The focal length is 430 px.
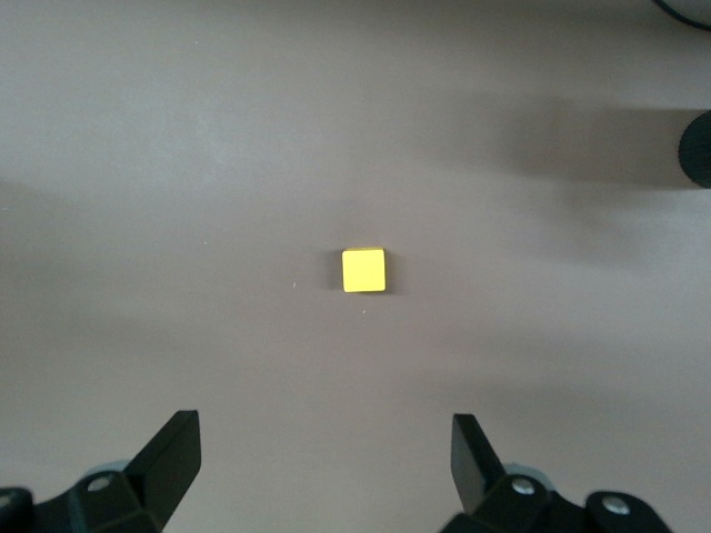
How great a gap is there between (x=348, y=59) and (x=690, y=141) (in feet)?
1.382

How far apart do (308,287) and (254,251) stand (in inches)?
3.34

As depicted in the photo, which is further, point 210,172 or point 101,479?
point 210,172

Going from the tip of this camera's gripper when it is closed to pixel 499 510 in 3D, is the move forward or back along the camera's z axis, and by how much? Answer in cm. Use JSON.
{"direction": "back", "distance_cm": 6.8}

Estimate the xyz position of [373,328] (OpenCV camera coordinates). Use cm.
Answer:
(2.1, 8.0, 57.3)

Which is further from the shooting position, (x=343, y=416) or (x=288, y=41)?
(x=343, y=416)

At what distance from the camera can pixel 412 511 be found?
23.58 inches

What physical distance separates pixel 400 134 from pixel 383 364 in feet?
0.987

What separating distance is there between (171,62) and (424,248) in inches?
15.91

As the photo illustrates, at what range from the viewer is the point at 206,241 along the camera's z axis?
572 millimetres

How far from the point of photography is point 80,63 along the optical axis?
0.554 metres

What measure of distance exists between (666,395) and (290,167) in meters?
0.577

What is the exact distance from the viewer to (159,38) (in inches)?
21.46

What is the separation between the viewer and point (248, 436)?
1.968 feet

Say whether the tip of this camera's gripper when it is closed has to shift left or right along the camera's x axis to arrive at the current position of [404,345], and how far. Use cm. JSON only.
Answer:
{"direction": "right", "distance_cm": 7.3}

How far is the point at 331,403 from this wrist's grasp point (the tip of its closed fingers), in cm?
44.3

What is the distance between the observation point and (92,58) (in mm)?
553

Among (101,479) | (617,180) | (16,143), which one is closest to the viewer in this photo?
(101,479)

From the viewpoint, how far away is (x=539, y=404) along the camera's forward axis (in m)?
0.572

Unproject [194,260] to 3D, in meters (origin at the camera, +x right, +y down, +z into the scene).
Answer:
(-0.219, -0.010, 0.575)

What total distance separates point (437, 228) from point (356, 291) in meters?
0.135

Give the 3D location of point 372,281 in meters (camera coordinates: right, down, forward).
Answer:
(0.017, 0.016, 0.519)

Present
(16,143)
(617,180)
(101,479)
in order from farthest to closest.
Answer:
1. (16,143)
2. (617,180)
3. (101,479)

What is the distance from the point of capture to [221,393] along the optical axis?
595 millimetres

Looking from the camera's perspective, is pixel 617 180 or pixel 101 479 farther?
pixel 617 180

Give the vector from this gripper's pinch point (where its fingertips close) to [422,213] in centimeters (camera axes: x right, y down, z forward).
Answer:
(9.3, -13.0, 38.9)

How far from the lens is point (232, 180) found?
0.561 meters
